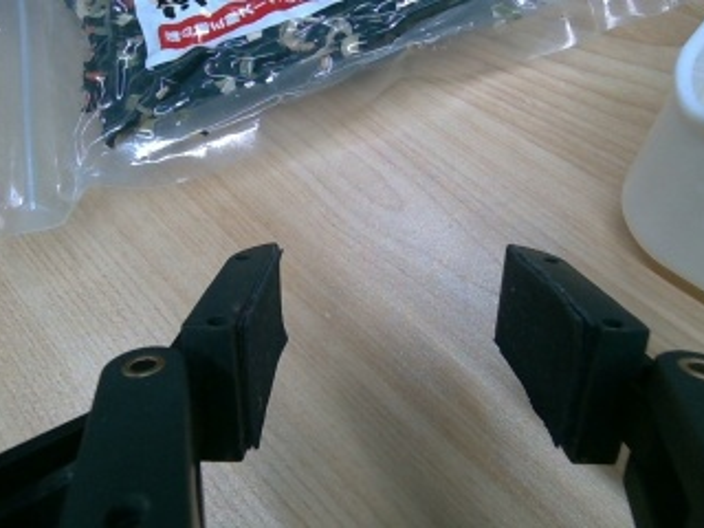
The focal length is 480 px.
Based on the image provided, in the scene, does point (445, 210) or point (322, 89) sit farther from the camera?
point (322, 89)

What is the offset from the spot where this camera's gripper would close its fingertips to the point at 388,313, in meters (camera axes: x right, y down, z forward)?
(0.002, 0.007, 0.022)

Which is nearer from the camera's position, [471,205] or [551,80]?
[471,205]

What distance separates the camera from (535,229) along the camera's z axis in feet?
0.467

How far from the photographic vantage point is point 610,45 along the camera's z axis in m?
0.173

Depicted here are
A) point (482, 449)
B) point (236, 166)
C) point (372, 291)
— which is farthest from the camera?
point (236, 166)

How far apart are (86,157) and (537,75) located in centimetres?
16.5

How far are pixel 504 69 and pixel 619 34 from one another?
0.150 ft

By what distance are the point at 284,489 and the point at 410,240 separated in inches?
2.99

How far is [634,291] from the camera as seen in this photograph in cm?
13.2

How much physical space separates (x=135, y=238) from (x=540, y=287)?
125 mm

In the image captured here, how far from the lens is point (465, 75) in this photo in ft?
0.567

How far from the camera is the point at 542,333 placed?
0.085 m

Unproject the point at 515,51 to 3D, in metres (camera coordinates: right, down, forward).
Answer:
(0.061, -0.079, 0.176)

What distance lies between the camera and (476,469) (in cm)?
11.5

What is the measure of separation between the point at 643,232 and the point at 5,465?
5.72 inches

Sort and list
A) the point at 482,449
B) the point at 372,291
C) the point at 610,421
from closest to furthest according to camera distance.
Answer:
the point at 610,421, the point at 482,449, the point at 372,291

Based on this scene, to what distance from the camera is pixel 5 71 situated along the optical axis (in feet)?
0.651

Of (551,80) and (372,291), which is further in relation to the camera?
(551,80)

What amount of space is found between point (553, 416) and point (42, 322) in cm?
14.2

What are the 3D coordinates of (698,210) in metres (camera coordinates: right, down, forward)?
(0.080, -0.012, 0.110)

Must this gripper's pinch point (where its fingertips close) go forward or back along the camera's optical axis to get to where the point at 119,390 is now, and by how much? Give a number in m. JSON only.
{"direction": "back", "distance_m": 0.051}

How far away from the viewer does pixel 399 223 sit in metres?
0.147

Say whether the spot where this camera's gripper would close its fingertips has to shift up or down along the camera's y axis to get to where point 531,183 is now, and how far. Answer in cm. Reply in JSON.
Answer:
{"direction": "up", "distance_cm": 3.2}

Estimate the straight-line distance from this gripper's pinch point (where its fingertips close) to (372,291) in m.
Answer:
0.026

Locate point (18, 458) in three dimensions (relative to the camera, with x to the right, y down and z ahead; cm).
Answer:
(-4.4, 2.6, 6.2)

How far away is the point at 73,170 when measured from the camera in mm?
170
